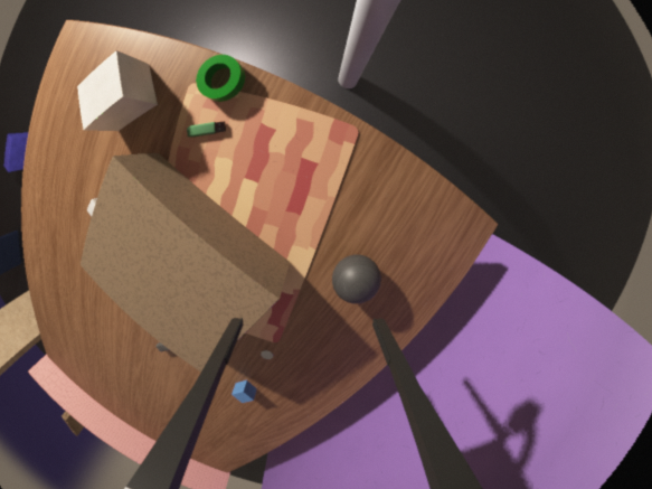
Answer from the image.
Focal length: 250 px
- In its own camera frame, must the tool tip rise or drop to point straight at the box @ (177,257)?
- up
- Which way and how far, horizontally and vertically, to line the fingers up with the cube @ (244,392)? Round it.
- left by 0.11 m, then down by 0.26 m
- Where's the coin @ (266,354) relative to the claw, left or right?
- left
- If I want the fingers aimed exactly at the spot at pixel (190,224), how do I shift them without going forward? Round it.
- left by 0.11 m, then up by 0.05 m
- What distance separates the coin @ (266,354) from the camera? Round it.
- 0.35 m
